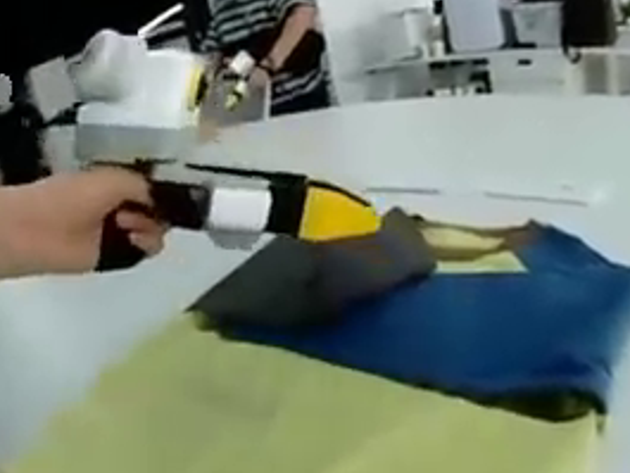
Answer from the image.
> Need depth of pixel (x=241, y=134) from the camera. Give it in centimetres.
141.3 centimetres.
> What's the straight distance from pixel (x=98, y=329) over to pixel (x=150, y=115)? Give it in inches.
11.6 inches.
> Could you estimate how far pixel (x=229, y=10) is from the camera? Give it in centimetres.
169.0 centimetres.
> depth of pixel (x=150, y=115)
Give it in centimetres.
25.7 centimetres.
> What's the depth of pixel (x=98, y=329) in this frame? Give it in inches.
18.6 inches.
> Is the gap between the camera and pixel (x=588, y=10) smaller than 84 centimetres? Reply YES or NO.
NO.
